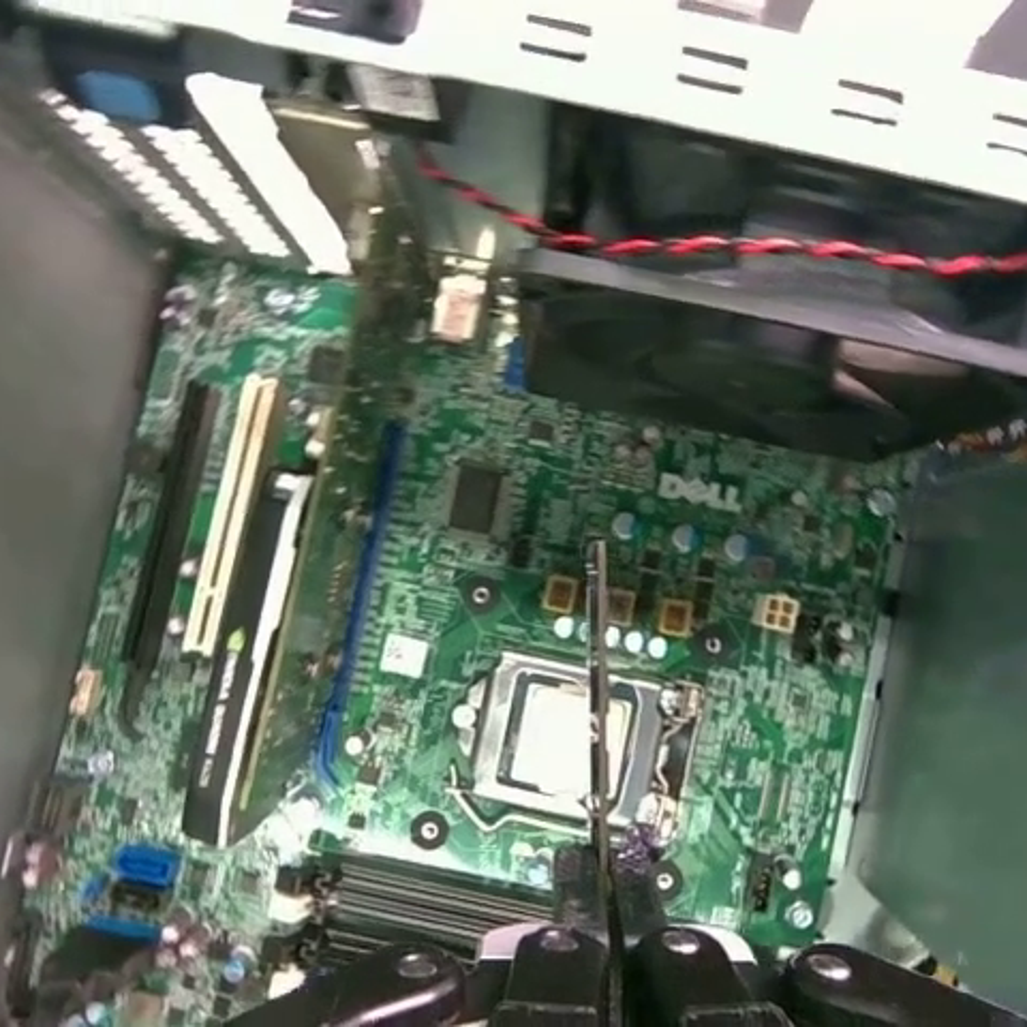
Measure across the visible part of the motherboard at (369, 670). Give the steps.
Actual size ≈ 24.8 cm
Edge pixels: (97, 594), (849, 804)
Size in the image = sqrt((849 - 97)^2 + (804 - 594)^2) = 781 px
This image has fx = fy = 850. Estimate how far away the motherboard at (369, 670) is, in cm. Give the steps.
Depth = focal length * actual size / size in the image = 850 * 24.8 / 781 = 27.0 cm
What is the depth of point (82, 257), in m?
0.23
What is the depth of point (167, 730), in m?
0.27
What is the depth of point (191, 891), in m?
0.26
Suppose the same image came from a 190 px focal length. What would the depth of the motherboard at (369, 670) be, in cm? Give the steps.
Depth = focal length * actual size / size in the image = 190 * 24.8 / 781 = 6.0 cm
